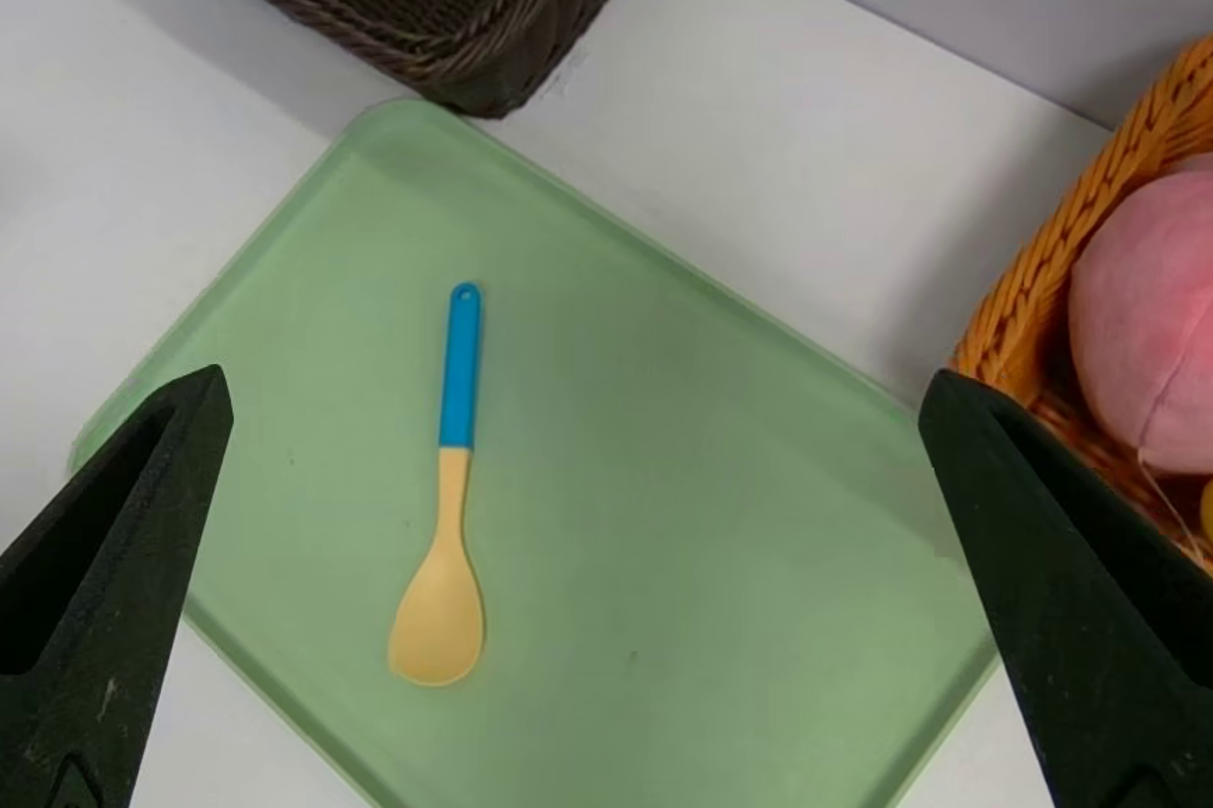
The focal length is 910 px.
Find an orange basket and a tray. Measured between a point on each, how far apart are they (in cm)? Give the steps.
Orange basket: at (1192, 128), depth ≈ 32.2 cm
Tray: at (663, 761), depth ≈ 36.5 cm
Difference across the image ≈ 30.2 cm
Depth difference = 36.5 - 32.2 = 4.3 cm
Distance = sqrt(difference across the image^2 + depth difference^2) = sqrt(30.2^2 + 4.3^2) = 30.5 cm
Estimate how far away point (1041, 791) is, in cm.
34.1
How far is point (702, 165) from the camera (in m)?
0.437
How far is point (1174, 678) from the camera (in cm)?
7.1
